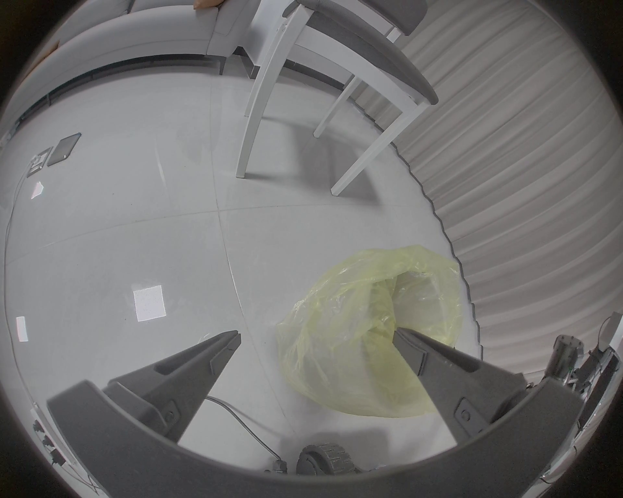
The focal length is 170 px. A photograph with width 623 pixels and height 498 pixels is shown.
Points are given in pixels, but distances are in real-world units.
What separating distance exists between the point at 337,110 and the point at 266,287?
76.4 centimetres

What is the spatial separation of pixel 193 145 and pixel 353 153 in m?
0.77

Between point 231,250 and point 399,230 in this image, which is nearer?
point 231,250

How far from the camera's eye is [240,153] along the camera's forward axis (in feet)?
1.19

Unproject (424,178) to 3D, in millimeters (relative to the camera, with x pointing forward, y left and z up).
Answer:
(1221, -979, 624)

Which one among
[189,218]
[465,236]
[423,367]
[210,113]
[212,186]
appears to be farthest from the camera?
[465,236]

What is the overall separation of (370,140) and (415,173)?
500mm

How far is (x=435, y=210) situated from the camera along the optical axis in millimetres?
1153

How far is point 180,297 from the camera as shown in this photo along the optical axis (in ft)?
0.88

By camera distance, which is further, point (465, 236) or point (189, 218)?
point (465, 236)

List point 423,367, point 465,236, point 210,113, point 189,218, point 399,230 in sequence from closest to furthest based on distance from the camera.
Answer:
point 423,367
point 189,218
point 210,113
point 399,230
point 465,236

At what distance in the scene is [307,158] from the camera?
2.008 ft

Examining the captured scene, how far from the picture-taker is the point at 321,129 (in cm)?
68.2

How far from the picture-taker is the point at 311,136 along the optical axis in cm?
70.7

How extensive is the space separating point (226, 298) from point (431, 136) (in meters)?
1.74

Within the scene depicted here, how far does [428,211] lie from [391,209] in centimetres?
61.0

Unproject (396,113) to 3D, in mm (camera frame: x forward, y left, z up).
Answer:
(1209, -804, 1301)

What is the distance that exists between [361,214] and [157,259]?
2.127 feet

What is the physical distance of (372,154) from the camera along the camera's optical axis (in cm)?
43.4

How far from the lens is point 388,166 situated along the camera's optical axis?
41.35 inches

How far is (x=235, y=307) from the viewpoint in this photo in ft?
1.03

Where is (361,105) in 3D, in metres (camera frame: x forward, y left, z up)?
(1.446, -0.552, 1.598)

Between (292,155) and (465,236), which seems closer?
(292,155)
